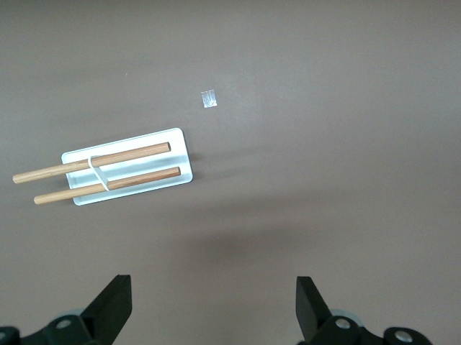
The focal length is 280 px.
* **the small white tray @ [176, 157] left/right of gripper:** Left
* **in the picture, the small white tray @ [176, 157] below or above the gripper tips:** Above
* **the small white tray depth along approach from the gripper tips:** 378 mm
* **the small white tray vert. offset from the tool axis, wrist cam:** Up: 64 mm
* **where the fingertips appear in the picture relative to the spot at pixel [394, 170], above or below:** Below
